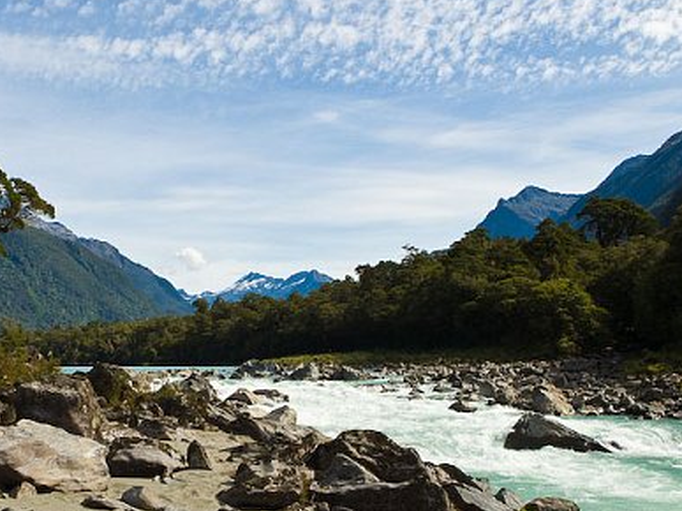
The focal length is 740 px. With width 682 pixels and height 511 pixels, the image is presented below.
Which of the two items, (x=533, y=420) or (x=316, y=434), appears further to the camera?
(x=533, y=420)

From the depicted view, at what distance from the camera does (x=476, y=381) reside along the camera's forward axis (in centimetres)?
4526

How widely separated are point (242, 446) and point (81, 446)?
486 cm

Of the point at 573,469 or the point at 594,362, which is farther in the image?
the point at 594,362

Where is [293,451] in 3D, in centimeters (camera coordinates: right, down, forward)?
(-89, 346, 1299)

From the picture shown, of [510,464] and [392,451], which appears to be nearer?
[392,451]

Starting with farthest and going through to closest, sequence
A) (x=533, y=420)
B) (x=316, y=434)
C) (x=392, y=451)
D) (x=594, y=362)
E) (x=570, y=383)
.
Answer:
(x=594, y=362), (x=570, y=383), (x=533, y=420), (x=316, y=434), (x=392, y=451)

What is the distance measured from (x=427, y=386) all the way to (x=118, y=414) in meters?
31.8

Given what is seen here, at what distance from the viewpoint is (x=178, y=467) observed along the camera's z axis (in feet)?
35.2

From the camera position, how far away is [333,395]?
3676 centimetres

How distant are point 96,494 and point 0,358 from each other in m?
14.8

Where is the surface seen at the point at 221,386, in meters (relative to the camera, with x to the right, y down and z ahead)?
(-7.21, 7.80, 43.03)

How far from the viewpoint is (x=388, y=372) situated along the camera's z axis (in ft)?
200

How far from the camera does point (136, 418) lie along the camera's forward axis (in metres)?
15.0

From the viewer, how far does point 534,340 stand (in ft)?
242

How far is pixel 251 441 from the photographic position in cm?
1485

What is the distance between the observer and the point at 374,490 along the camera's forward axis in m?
9.19

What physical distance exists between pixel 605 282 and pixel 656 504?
6190cm

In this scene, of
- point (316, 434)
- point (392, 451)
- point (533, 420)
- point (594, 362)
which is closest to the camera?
point (392, 451)

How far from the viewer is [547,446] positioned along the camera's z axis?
2139 cm

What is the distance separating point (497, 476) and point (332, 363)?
6177cm

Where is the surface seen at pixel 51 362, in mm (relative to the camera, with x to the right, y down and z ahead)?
(-8917, 3305, 21556)

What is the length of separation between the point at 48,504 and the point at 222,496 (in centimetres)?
230
